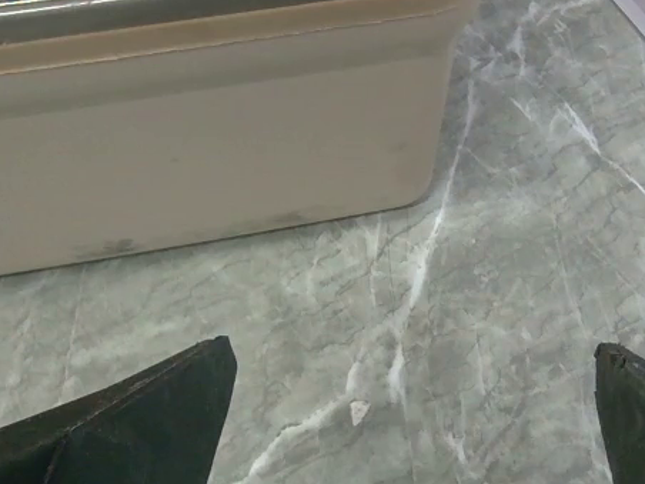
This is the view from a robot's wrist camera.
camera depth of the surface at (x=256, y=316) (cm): 24.0
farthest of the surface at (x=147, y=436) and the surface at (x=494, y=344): surface at (x=494, y=344)
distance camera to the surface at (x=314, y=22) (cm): 16.8
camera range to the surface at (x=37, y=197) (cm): 22.3
